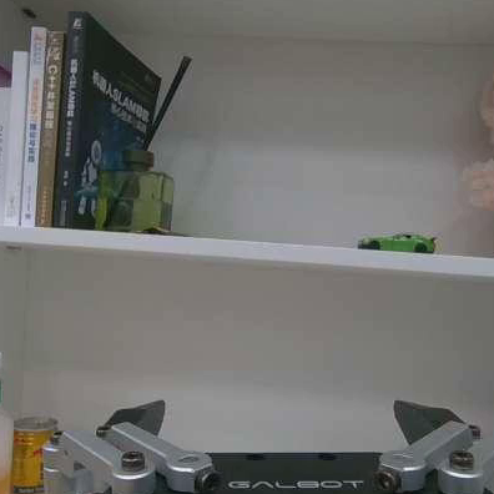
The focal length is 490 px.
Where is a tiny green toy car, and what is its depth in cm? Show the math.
Pixel: (412, 243)
Edges: (361, 239), (436, 244)
Size in the image = √((436 - 361)² + (244 - 239)²) = 75 px
True size ≈ 7.9 cm
Depth = focal length · true size / size in the image = 490 · 7.9 / 75 = 51.6 cm
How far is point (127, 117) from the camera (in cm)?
68.2
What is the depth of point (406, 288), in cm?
71.8
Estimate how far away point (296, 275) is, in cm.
73.3
